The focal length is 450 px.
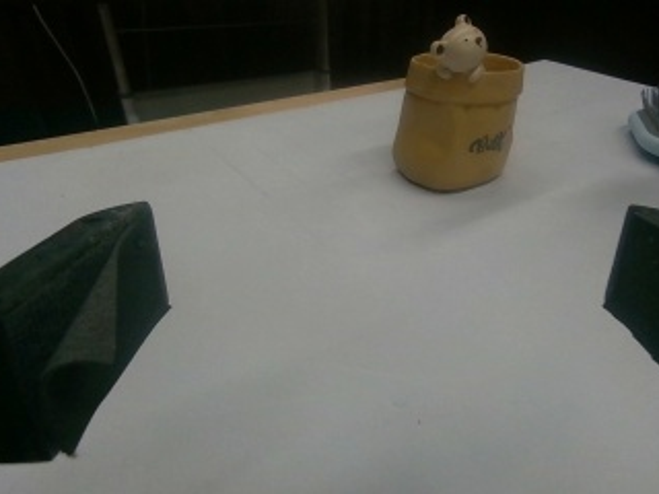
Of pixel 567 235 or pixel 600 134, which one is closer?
pixel 567 235

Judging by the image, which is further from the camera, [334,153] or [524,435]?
[334,153]

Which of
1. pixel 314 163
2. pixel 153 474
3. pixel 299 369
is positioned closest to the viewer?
pixel 153 474

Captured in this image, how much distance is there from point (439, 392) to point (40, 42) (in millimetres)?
1635

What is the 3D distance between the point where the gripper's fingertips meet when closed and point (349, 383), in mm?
88

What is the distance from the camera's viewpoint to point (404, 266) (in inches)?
9.20

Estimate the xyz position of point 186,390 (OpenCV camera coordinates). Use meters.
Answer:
(-0.054, 0.054, 0.173)

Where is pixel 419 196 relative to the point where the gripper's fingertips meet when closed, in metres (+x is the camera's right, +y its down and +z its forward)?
(0.047, -0.030, 0.192)

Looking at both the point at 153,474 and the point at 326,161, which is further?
the point at 326,161

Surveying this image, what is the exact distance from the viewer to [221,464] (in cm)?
14.8

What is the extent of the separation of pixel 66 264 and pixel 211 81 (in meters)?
1.794

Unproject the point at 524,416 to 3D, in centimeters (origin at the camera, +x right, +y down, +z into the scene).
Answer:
(7.1, 6.2, 15.7)

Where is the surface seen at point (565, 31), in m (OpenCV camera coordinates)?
(0.636, -0.581, 1.151)

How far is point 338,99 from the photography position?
0.498 metres

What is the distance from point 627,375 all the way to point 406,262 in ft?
0.368

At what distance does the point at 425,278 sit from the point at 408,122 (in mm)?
122

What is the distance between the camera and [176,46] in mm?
1592

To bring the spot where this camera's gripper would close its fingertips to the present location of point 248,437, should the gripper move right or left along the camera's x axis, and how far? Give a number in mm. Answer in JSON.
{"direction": "left", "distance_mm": 41}

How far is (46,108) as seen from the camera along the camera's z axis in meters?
1.449

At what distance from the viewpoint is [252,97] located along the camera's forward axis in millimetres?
1796

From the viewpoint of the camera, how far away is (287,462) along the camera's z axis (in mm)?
148

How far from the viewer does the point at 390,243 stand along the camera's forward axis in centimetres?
25.2

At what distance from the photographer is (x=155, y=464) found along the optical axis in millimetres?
149

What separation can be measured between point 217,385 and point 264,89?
177.7 centimetres

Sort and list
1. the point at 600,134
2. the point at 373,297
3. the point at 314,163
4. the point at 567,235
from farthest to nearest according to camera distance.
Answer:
the point at 600,134 → the point at 314,163 → the point at 567,235 → the point at 373,297

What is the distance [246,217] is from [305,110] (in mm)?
216

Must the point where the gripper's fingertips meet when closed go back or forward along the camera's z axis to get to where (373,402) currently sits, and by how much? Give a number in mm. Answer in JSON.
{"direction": "forward", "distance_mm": 58}
